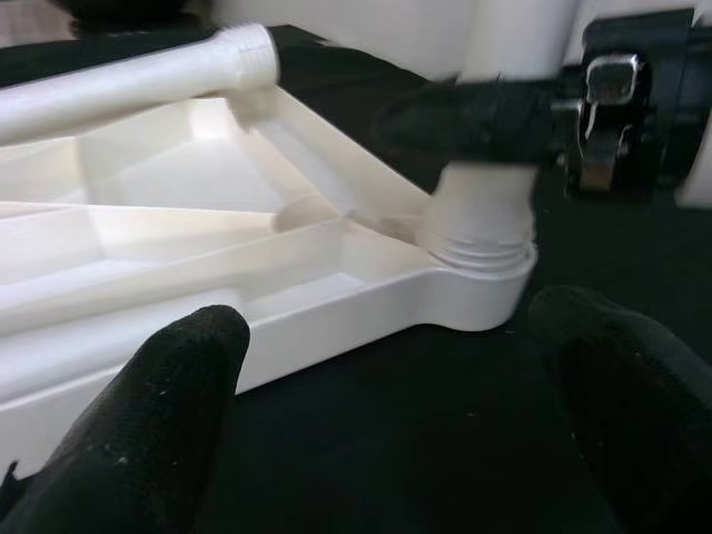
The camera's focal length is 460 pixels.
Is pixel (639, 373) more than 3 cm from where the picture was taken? Yes.
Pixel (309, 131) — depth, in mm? 356 mm.
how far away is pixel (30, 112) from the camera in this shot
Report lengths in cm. 32.9 cm.
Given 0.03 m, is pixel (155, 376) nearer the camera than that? No.
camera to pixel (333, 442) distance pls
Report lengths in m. 0.179 m.
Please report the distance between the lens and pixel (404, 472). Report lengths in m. 0.170 m.
